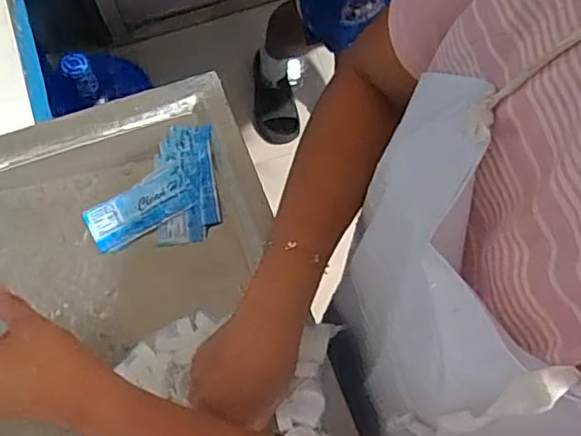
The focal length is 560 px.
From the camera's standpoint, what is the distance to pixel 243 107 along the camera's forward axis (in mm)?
1795

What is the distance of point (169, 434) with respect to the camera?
0.346 m

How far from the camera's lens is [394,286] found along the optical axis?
1.198 ft

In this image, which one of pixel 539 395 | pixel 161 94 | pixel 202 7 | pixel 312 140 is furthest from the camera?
pixel 202 7

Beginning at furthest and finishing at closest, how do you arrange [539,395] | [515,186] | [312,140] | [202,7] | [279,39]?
[202,7]
[279,39]
[312,140]
[515,186]
[539,395]

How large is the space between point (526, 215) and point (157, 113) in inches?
17.15

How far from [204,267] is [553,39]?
0.375 meters

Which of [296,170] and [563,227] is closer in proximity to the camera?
[563,227]

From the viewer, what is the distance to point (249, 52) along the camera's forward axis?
1.794m

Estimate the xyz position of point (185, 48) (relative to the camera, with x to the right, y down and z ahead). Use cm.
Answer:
(-32.4, -52.1, 172.6)

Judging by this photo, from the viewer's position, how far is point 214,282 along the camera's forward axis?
1.752 ft

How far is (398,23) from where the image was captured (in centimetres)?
39.2

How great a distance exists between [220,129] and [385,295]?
0.288m

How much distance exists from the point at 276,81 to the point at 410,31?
1201 millimetres

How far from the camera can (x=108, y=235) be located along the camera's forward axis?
1.800 ft

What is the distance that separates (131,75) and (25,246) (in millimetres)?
782

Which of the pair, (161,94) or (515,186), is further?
(161,94)

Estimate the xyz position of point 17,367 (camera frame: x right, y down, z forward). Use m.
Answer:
(-0.182, 0.099, 0.373)

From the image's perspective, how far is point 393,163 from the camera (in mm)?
352

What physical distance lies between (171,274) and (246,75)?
4.450 feet

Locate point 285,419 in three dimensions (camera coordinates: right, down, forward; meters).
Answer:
(-0.004, 0.170, 0.474)

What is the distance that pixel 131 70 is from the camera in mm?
1229

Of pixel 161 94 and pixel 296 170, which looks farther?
pixel 161 94
